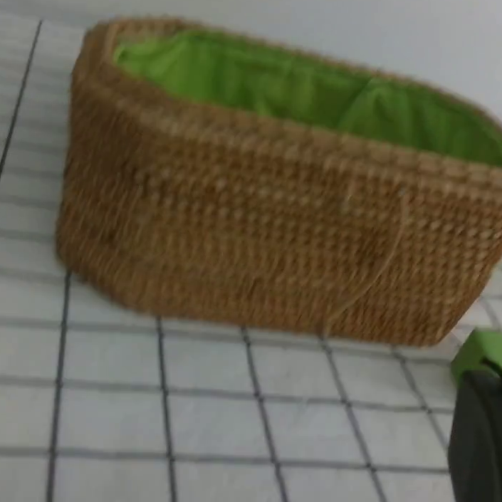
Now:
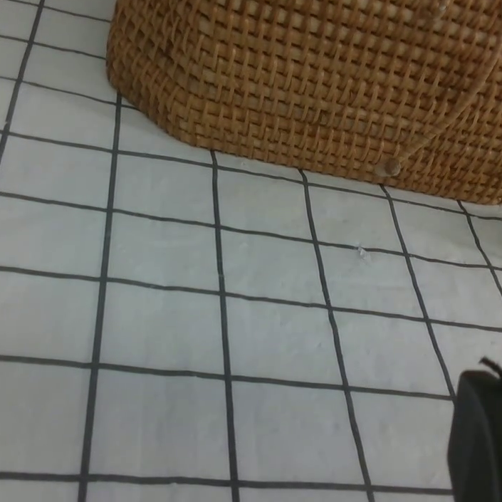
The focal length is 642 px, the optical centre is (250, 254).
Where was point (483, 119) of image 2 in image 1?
[401, 278]
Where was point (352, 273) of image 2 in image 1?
[296, 426]
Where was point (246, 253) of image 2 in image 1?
[193, 415]
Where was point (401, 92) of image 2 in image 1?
[324, 261]
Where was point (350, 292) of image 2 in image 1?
[295, 444]
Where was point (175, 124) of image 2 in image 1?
[122, 296]
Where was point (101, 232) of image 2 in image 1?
[50, 405]
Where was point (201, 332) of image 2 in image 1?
[150, 500]
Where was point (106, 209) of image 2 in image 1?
[55, 383]
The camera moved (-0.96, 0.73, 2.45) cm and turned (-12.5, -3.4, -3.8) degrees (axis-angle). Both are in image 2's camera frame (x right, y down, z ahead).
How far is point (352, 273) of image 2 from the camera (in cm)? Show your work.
In image 1: (296, 426)
Lens distortion: small
Without the rotation = (296, 426) rotated by (12.5, 3.4, 3.8) degrees = (326, 286)
Shift in x = 326 - 352 = -26 px
Pixels from centre = 326 - 250 = 76 px
Depth = (focal length * move right - pixels from centre * move ahead) / shift = (642 * (-0.96) - 76 * 2.45) / (-26) = (-616.32 - 186.2) / (-26) = -802.52 / (-26) = 30.9 cm
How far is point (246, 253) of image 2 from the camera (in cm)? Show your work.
In image 1: (193, 415)
Lens distortion: small
Without the rotation = (193, 415) rotated by (12.5, 3.4, 3.8) degrees = (227, 269)
Shift in x = 227 - 246 = -19 px
Pixels from centre = 227 - 250 = -23 px
Depth = (focal length * move right - pixels from centre * move ahead) / shift = (642 * (-0.96) - (-23) * 2.45) / (-19) = (-616.32 - (-56.35)) / (-19) = -559.97 / (-19) = 29.5 cm
